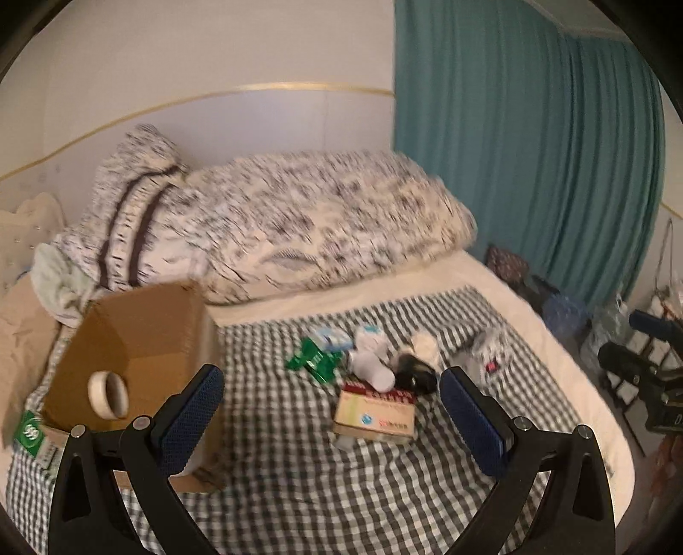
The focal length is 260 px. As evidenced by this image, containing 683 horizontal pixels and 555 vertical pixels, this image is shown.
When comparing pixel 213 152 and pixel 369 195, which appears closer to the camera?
pixel 369 195

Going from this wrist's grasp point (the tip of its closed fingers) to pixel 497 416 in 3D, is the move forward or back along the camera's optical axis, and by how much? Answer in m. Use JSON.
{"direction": "back", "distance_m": 0.063}

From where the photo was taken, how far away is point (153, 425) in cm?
6.3

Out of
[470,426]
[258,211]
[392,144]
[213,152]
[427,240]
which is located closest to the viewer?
[470,426]

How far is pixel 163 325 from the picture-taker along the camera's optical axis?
391 mm

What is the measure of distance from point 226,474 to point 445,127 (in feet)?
5.352

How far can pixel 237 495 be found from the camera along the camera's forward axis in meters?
0.239

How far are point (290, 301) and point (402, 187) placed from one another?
473mm

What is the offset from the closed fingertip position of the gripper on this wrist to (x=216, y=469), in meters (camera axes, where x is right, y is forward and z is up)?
(-0.132, 0.103, -0.168)

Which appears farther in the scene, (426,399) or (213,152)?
(213,152)

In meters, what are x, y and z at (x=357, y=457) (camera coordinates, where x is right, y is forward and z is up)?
(0.034, 0.292, -0.212)

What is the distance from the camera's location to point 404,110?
1069 millimetres

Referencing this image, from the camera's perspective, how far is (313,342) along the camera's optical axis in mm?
430

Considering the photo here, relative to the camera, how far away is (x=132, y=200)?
45.6cm

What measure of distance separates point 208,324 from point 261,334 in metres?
0.141

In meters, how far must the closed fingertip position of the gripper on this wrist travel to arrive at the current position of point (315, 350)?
0.295

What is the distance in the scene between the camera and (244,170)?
65.0 cm

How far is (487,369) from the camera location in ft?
1.263

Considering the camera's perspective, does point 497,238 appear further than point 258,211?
Yes

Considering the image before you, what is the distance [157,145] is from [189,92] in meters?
0.436

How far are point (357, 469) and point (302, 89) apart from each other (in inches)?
51.94

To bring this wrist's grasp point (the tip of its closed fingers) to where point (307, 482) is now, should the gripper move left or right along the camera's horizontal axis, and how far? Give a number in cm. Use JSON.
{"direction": "left", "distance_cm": 2.9}

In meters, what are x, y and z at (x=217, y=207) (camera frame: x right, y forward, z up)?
(-0.260, 0.539, 0.195)

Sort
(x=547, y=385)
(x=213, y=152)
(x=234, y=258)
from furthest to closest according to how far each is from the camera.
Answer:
1. (x=213, y=152)
2. (x=234, y=258)
3. (x=547, y=385)

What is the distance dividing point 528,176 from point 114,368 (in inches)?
90.36

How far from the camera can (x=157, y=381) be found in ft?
1.211

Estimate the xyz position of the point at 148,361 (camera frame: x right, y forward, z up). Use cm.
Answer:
(-34.9, 40.4, -13.0)
